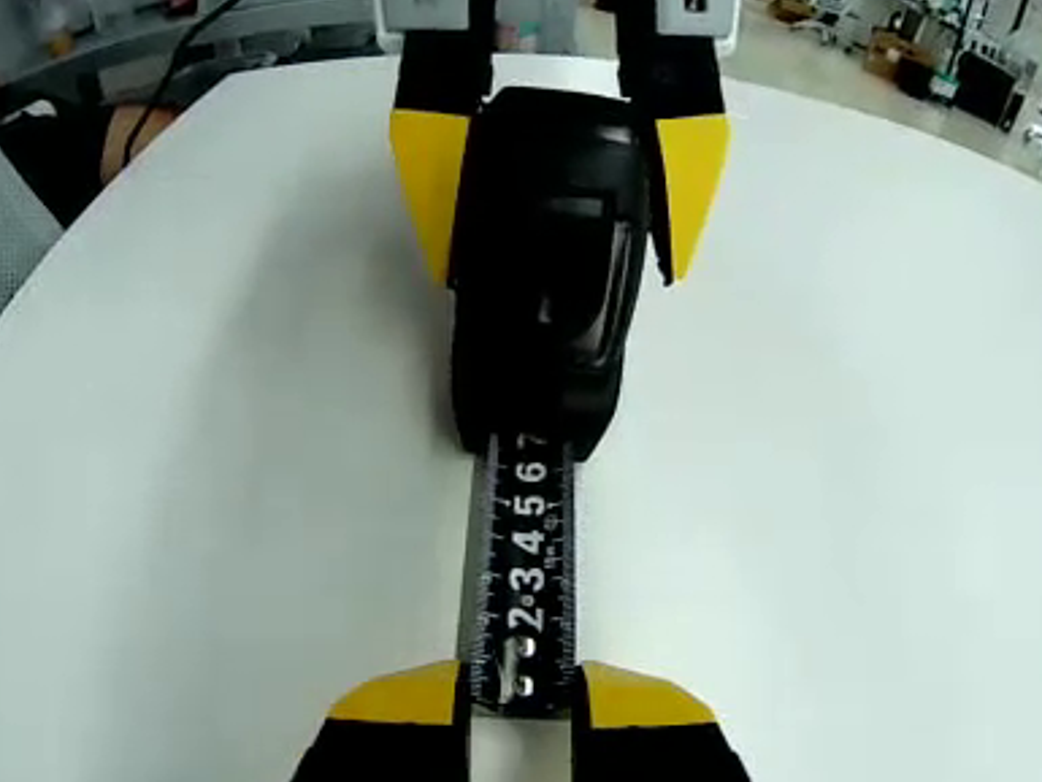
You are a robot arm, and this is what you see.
Looking at the picture, what's the actual width of the tape measure at (x=523, y=534)? (in mm) Number only.

22

